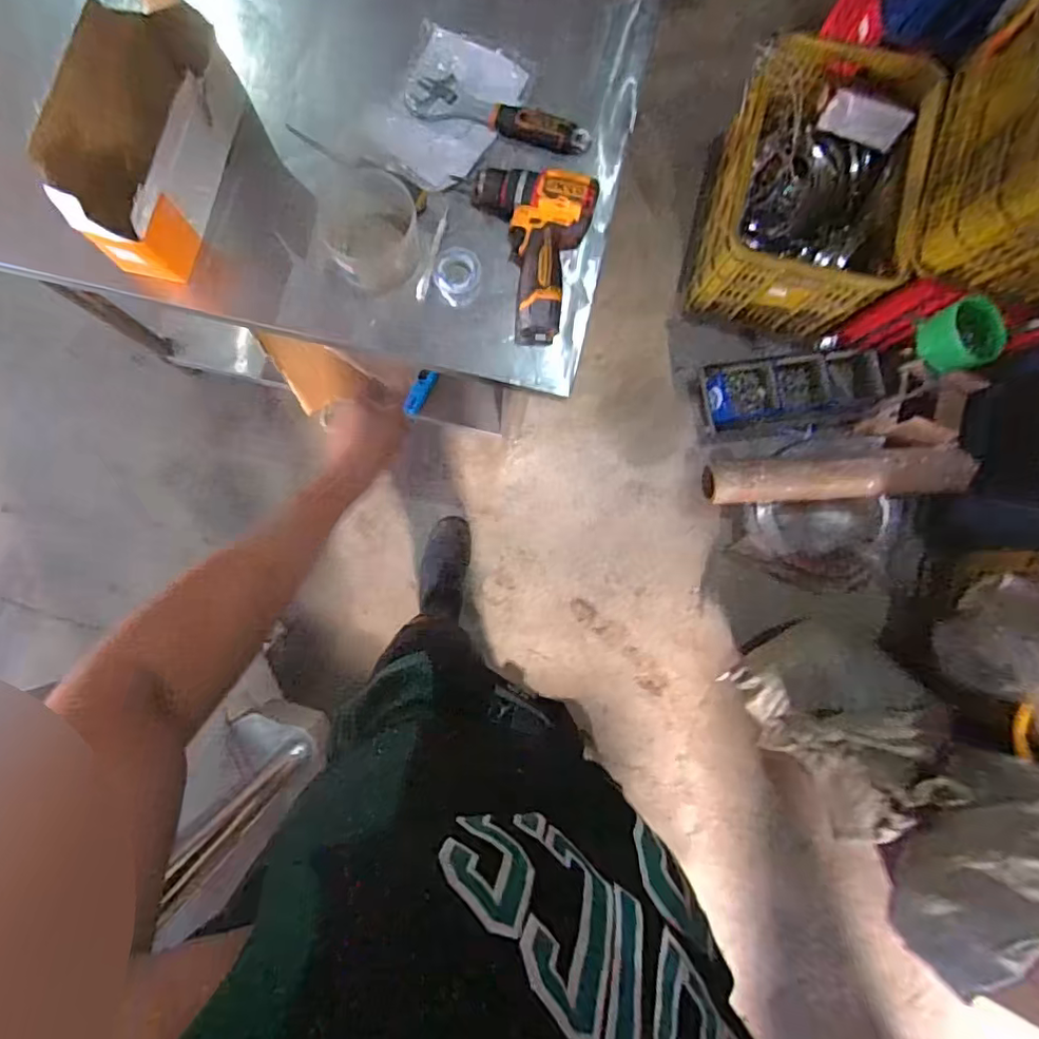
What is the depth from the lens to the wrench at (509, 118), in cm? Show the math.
Edge pixels: (406, 93), (591, 140)
Physical size across the line of sight ≈ 25.2 cm
Size in pixels = √((591 - 406)² + (140 - 93)²) = 191 px
Focal length ≈ 590 px
Depth = focal length · physical size / size in pixels = 590 · 25.2 / 191 = 77.8 cm
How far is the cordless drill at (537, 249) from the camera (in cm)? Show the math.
Edge pixels: (527, 169), (527, 345)
Physical size across the line of sight ≈ 22.0 cm
Size in pixels = 345 - 169 = 176 px
Depth = focal length · physical size / size in pixels = 590 · 22.0 / 176 = 73.8 cm
